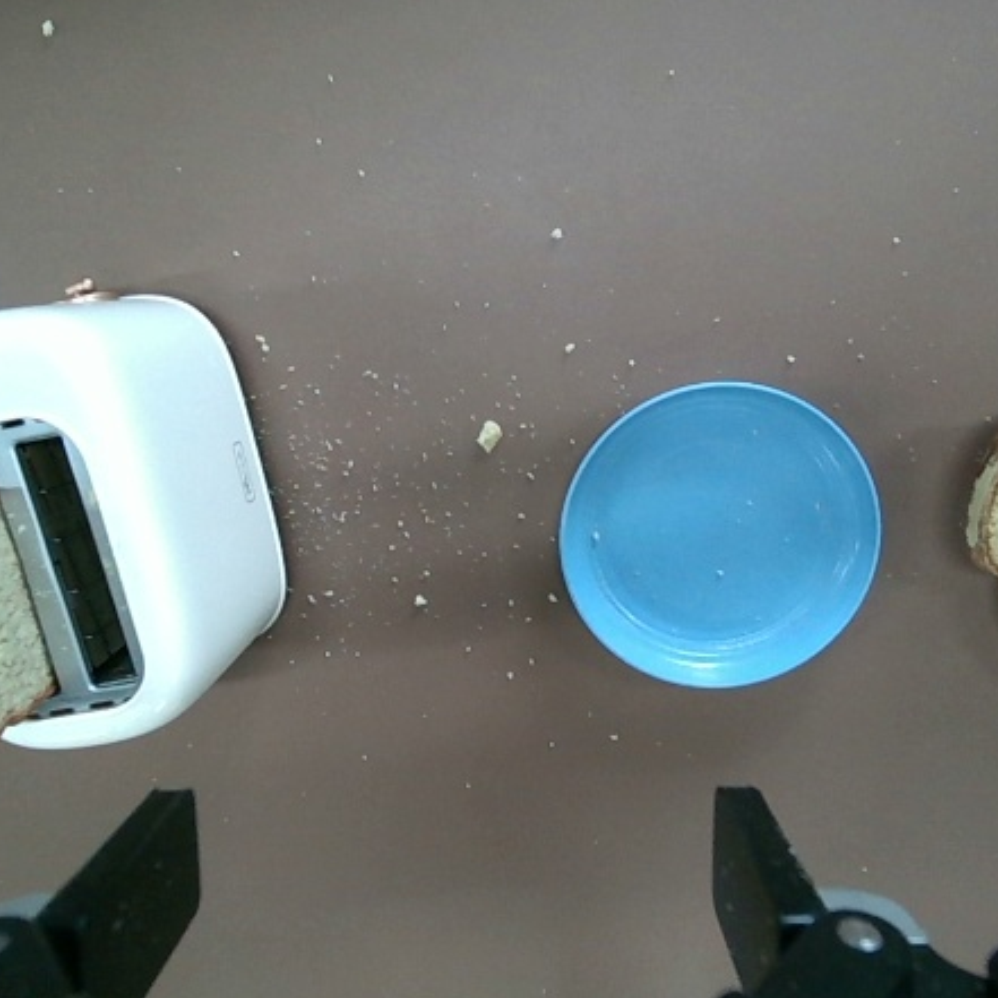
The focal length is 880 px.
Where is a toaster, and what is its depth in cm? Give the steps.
Location: (96, 406)
Opposite edges: (25, 309), (148, 730)
Size in pixels = √((148 - 25)² + (730 - 309)²) = 439 px
Physical size ≈ 21.3 cm
Depth = focal length · physical size / size in pixels = 880 · 21.3 / 439 = 42.7 cm
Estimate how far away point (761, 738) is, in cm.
59.3
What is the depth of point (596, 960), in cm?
63.9
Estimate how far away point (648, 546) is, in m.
0.562
